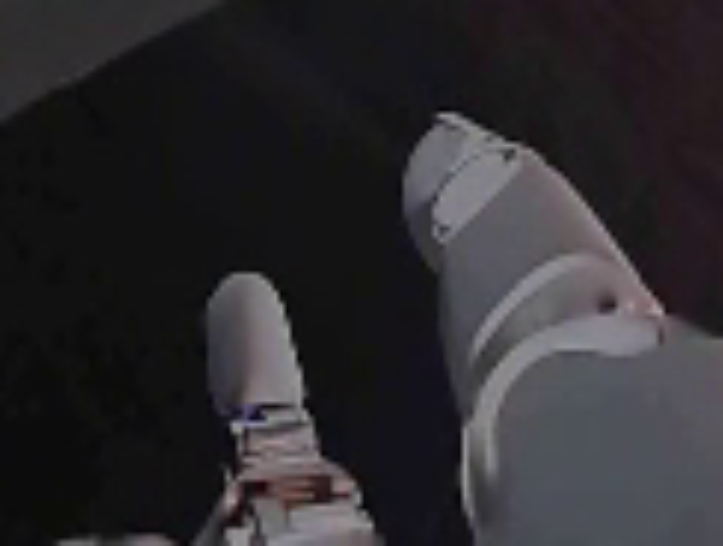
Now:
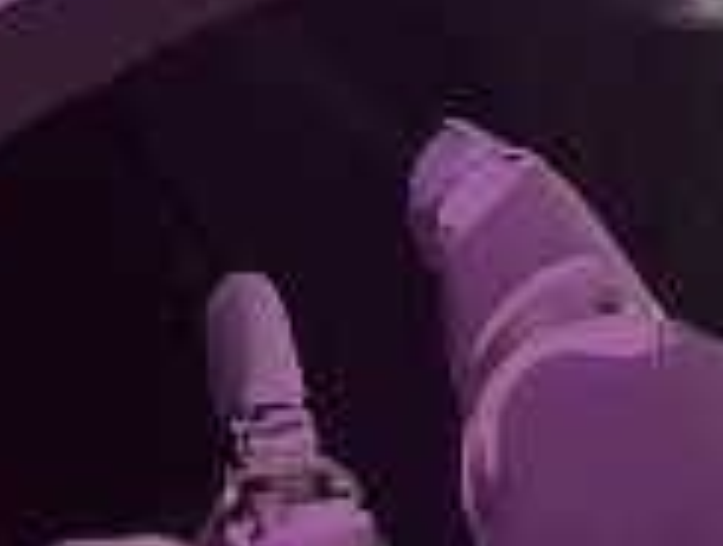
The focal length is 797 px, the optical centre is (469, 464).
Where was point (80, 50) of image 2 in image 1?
[56, 48]
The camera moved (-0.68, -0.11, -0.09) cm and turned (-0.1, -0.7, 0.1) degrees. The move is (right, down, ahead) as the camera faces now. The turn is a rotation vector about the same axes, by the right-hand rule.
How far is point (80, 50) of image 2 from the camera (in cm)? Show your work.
Same point in image 1: (56, 48)
Lens distortion: too large to triangulate
Depth by eye ≈ 29.2 cm
